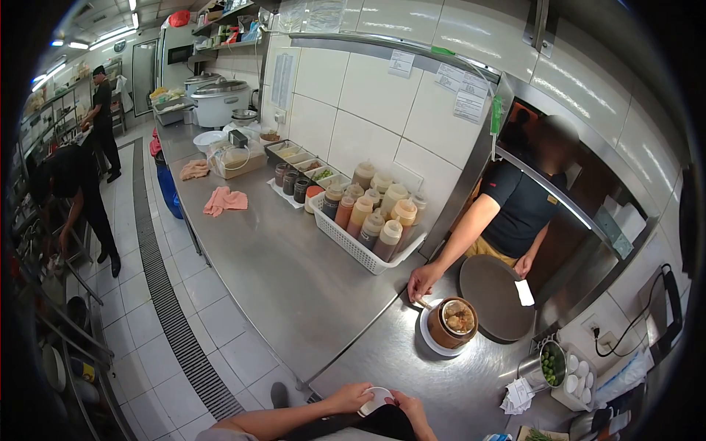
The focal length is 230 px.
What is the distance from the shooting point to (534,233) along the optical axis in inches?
31.25

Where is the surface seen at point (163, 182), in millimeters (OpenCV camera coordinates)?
(-1576, -323, 1363)

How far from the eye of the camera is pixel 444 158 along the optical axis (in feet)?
2.056

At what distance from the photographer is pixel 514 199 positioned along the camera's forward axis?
717 mm

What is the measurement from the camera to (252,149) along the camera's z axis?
961mm

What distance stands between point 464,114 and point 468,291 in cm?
61.9

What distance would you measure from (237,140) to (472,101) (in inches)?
39.78

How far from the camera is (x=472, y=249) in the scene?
933 millimetres

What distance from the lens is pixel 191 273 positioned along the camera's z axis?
4.403ft

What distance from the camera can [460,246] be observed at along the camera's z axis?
0.659 m

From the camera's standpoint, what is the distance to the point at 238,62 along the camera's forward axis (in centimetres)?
166.8

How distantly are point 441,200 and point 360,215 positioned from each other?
0.875 feet

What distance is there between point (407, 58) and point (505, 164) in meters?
0.493

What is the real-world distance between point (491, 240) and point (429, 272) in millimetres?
452

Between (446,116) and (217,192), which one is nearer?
(446,116)

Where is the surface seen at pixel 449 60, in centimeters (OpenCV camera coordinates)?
(26.9, -45.1, 47.2)

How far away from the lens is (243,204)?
2.571 ft

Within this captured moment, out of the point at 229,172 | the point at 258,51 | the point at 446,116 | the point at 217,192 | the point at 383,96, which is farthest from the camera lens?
the point at 258,51

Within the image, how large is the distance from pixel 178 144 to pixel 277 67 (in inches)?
83.26

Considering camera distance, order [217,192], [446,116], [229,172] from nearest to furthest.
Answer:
[446,116]
[217,192]
[229,172]

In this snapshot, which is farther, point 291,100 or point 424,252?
point 291,100

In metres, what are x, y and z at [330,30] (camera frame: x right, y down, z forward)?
(-0.090, -0.758, 0.657)

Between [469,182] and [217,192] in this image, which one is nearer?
[469,182]
